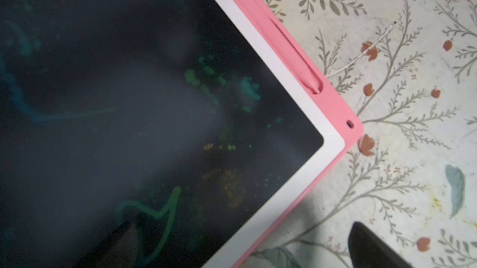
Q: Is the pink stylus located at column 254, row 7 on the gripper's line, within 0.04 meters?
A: No.
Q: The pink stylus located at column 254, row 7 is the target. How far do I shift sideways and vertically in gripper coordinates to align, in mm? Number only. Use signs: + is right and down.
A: 8, -80
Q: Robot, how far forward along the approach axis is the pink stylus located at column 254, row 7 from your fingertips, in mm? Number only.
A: 80
